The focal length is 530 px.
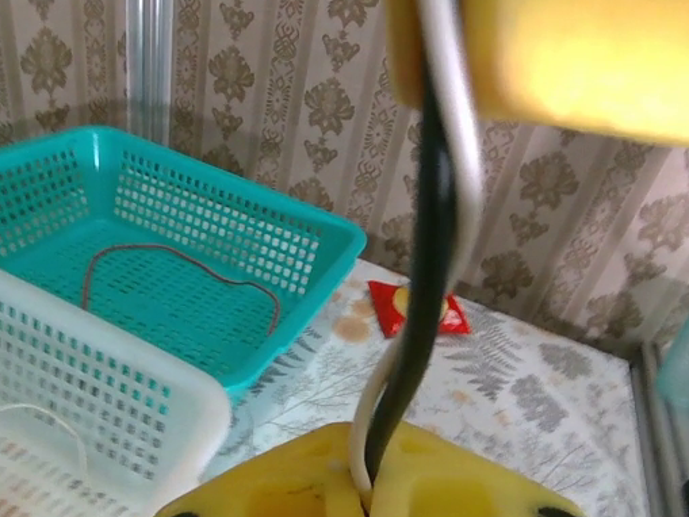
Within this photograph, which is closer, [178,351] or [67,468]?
[67,468]

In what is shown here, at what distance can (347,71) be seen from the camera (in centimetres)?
63.4

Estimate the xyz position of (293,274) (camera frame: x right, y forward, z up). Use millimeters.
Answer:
(-54, 565, -17)

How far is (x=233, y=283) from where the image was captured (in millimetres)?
571

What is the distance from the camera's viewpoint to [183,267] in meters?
0.584

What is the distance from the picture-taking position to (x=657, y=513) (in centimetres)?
44.1

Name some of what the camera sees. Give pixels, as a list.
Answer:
- black cable [432,242]

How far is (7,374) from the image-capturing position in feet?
1.227

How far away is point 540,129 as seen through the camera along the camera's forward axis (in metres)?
0.583

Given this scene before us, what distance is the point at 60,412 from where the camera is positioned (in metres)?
0.368

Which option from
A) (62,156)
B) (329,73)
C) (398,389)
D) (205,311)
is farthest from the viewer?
(329,73)

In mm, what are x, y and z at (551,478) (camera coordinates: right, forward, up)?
(180, 451, -191)

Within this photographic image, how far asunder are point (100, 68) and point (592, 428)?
2.282 ft

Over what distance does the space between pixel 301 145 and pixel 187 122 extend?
0.582 feet

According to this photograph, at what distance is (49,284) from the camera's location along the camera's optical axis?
51.6cm

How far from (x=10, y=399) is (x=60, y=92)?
0.387 meters

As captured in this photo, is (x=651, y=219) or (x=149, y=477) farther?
(x=651, y=219)

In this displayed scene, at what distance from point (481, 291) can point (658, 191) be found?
243mm
